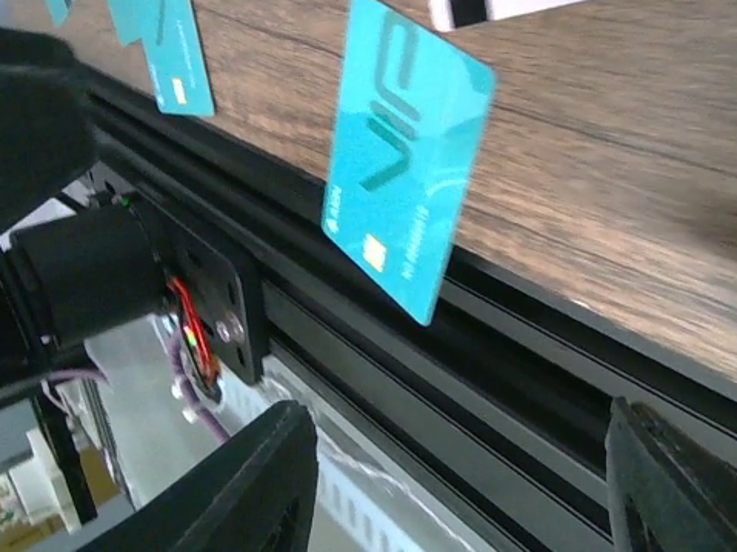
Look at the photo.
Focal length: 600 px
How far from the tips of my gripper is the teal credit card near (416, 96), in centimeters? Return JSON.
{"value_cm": 9.3}
